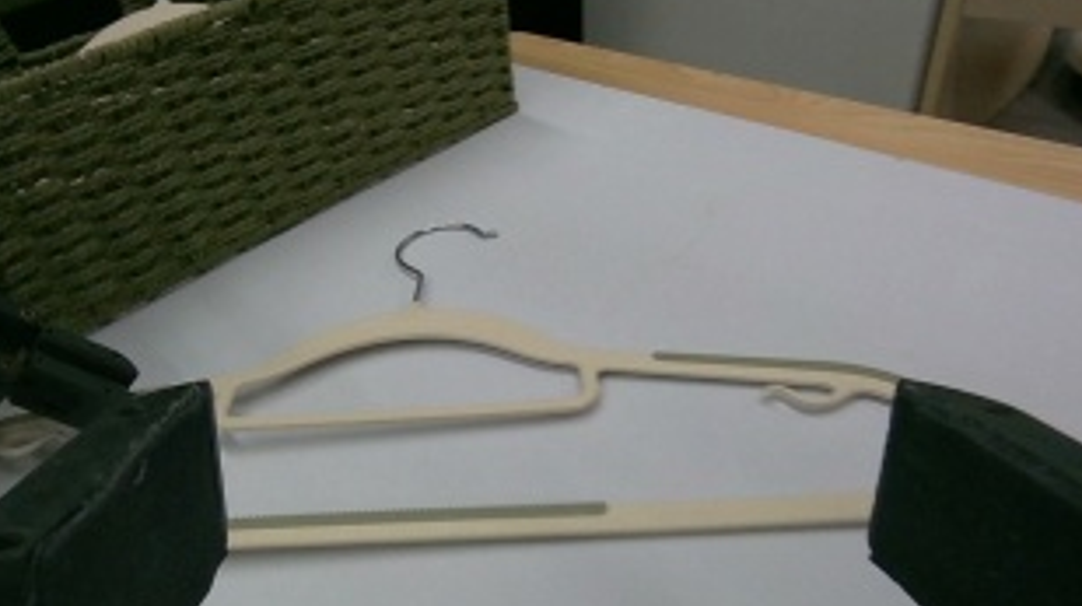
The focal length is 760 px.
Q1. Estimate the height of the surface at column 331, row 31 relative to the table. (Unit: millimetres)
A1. 91 mm

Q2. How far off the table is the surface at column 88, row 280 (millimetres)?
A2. 27 mm

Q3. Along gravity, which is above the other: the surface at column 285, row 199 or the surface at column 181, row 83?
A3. the surface at column 181, row 83

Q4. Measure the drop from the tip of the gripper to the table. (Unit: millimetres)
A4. 128 mm

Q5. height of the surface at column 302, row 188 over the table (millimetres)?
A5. 19 mm

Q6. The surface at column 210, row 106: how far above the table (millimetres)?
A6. 80 mm

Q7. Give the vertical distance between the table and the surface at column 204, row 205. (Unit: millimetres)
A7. 35 mm

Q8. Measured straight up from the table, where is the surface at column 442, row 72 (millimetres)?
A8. 47 mm

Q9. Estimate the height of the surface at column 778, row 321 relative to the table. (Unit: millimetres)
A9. 0 mm

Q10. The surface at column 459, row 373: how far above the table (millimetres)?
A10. 0 mm

